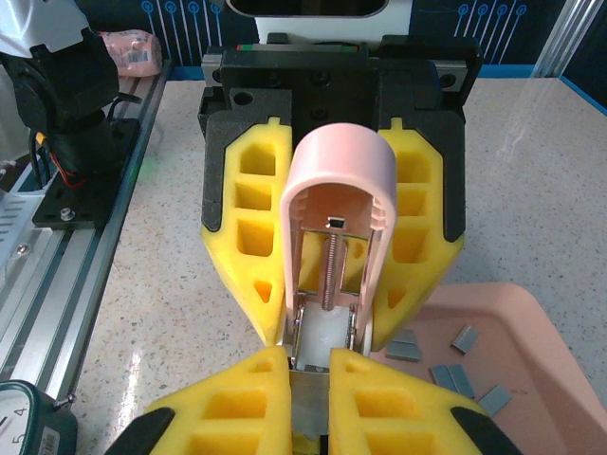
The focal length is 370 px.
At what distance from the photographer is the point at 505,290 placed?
1.002ft

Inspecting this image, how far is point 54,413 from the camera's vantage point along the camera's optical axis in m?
0.227

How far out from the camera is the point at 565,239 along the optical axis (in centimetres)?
39.8

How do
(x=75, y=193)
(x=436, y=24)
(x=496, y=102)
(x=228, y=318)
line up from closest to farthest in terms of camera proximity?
(x=228, y=318), (x=75, y=193), (x=496, y=102), (x=436, y=24)

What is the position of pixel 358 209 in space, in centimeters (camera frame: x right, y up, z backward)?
(1.1, 0.4, -7.5)

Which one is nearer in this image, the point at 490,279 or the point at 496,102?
the point at 490,279

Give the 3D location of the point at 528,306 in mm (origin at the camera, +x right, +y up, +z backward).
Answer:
(179, -60, -295)

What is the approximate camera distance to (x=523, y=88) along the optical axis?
0.650m

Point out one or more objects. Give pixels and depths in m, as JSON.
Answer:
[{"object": "empty metal channel", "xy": [328, 328], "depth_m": 0.106}, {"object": "tray", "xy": [531, 321], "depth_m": 0.292}, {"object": "pink cover", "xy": [340, 180], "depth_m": 0.064}]

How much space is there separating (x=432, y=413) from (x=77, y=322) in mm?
327

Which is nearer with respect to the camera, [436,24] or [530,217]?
[530,217]

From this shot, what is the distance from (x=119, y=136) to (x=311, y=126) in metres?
0.423

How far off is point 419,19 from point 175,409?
0.759 metres

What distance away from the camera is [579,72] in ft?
2.273

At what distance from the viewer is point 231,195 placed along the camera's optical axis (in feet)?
0.353

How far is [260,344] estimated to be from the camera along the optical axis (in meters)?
0.301

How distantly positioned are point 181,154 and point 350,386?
0.451 m

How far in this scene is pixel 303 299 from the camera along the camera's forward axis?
10.5 centimetres
